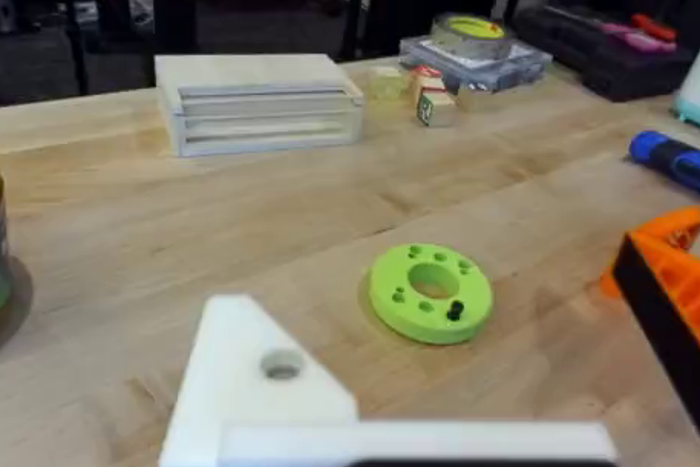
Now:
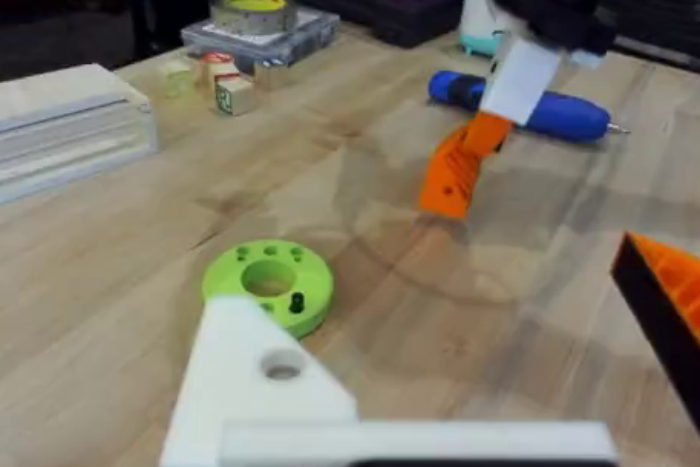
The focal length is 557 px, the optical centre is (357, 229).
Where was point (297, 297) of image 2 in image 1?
[457, 306]
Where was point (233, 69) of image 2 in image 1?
[440, 85]
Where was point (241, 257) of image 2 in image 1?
[411, 255]
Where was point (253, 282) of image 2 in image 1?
[418, 280]
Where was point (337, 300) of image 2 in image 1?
[492, 321]
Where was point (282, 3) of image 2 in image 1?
[500, 34]
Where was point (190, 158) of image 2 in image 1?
[383, 155]
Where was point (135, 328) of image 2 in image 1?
[307, 288]
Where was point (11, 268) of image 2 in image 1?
[221, 208]
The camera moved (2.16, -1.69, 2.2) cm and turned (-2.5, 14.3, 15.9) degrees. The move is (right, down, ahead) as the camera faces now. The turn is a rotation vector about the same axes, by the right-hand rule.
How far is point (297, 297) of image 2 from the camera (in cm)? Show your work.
In image 1: (457, 306)
Lens distortion: small
With the camera's turn undone = (457, 306) rotated by (2.5, -14.3, -15.9) degrees = (332, 270)
Shift in x = 332 - 297 = 35 px
Pixels from centre = 332 - 357 = -25 px
Depth = (focal length * move right - pixels from centre * move ahead) / shift = (557 * 2.16 - (-25) * 2.2) / 35 = (1203.12 - (-55)) / 35 = 1258.12 / 35 = 35.9 cm
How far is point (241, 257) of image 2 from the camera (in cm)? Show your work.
In image 1: (411, 255)
Lens distortion: small
With the camera's turn undone = (411, 255) rotated by (2.5, -14.3, -15.9) degrees = (275, 234)
Shift in x = 275 - 241 = 34 px
Pixels from centre = 275 - 357 = -82 px
Depth = (focal length * move right - pixels from centre * move ahead) / shift = (557 * 2.16 - (-82) * 2.2) / 34 = (1203.12 - (-180.4)) / 34 = 1383.52 / 34 = 40.7 cm
